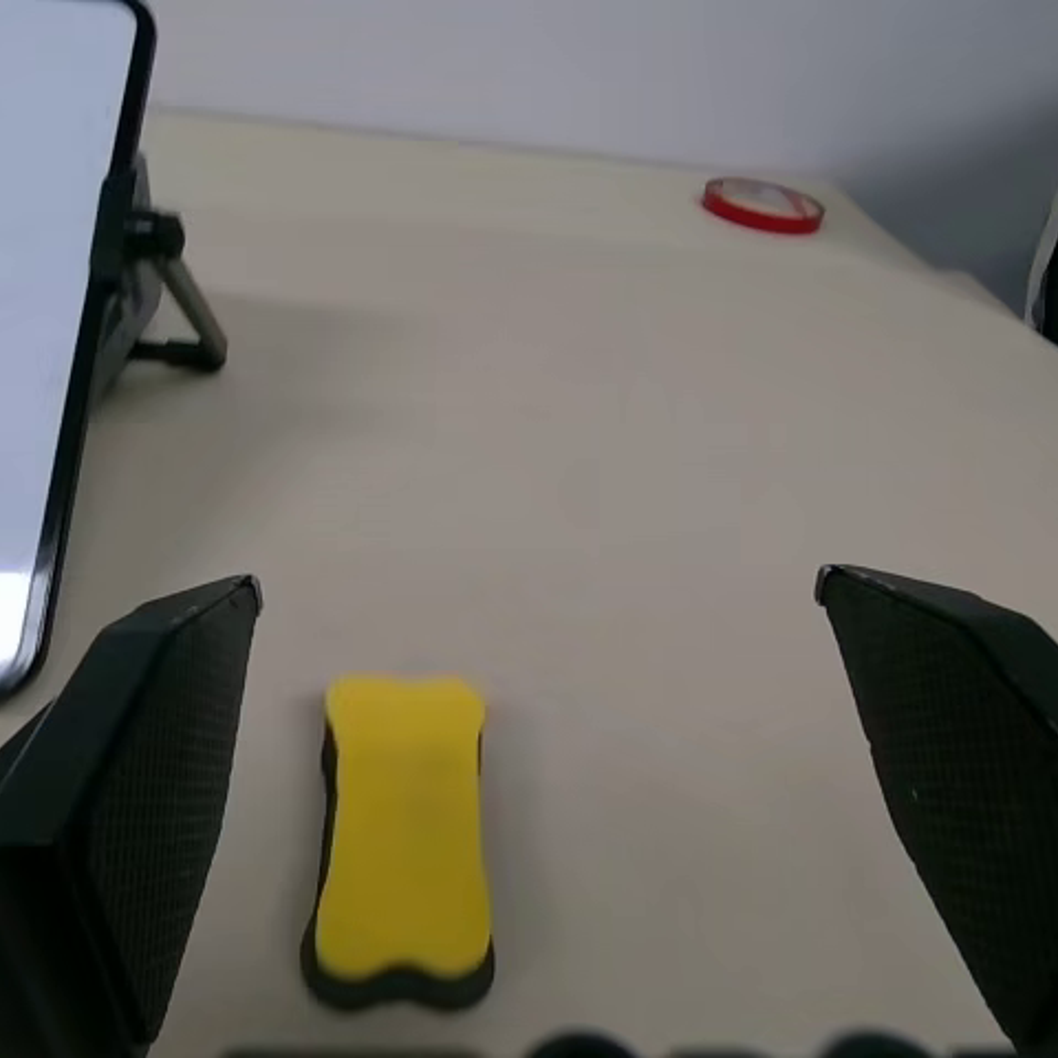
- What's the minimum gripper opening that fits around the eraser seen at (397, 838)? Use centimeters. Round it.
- approximately 3 centimeters
